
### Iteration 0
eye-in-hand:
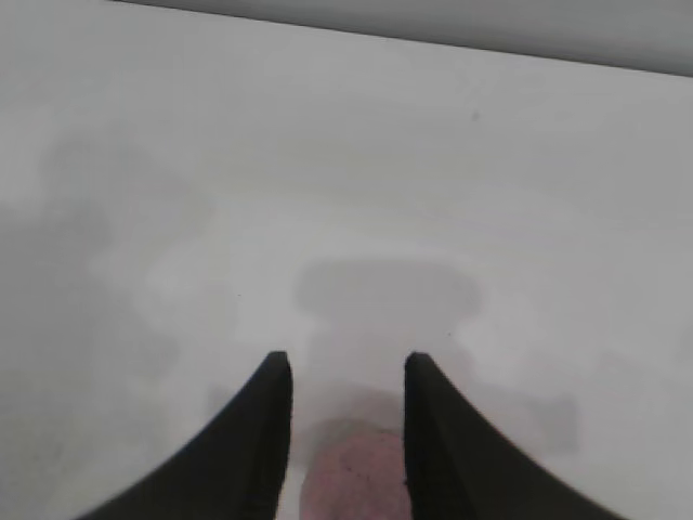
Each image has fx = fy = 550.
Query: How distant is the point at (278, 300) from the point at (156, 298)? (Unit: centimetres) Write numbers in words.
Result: Six centimetres

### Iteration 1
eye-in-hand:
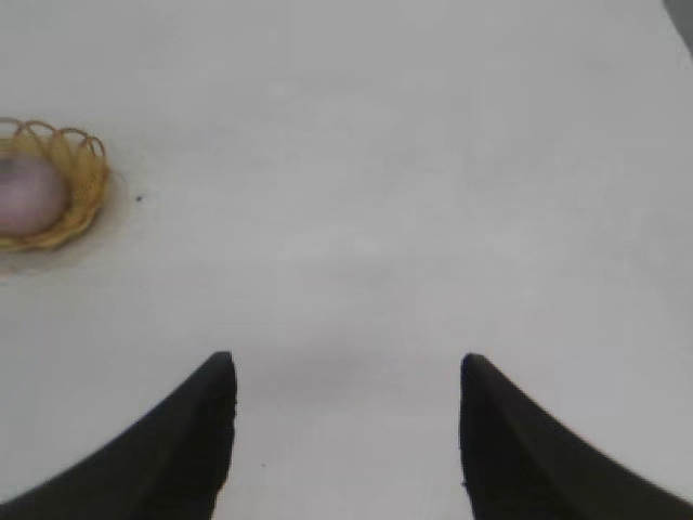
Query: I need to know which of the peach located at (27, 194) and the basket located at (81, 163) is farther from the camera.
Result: The basket
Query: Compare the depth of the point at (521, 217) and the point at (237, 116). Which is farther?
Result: The point at (237, 116)
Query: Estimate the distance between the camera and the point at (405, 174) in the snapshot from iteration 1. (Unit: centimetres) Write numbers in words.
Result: Forty-three centimetres
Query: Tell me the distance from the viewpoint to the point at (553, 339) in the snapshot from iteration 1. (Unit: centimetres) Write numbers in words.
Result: Thirty-four centimetres
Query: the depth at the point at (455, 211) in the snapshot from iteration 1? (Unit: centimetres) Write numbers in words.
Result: Forty centimetres
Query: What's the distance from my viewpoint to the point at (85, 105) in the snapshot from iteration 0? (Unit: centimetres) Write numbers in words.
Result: Thirty-two centimetres
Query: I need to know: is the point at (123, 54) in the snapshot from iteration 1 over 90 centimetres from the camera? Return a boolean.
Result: False
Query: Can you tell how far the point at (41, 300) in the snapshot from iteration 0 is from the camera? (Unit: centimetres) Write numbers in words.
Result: Thirty centimetres
